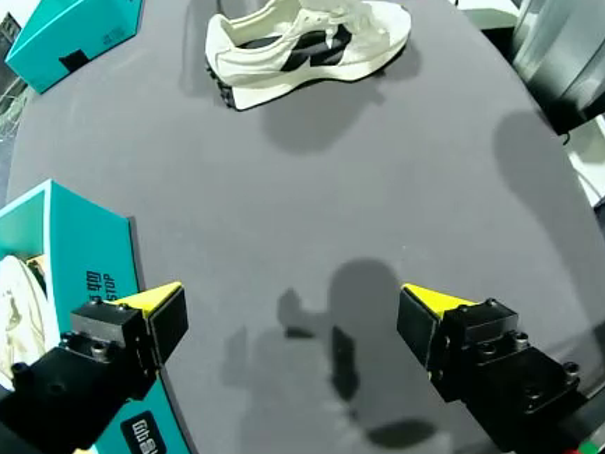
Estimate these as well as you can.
The picture puts the spot at pixel (256, 176) at a depth of 336 millimeters.
The spot at pixel (78, 270) sits 220 millimeters from the camera.
The camera is separated from the spot at pixel (161, 179) by 348 millimeters.
Looking through the camera, the spot at pixel (537, 25) is about 412 millimeters away.
The camera is separated from the spot at pixel (238, 342) by 296 millimeters.
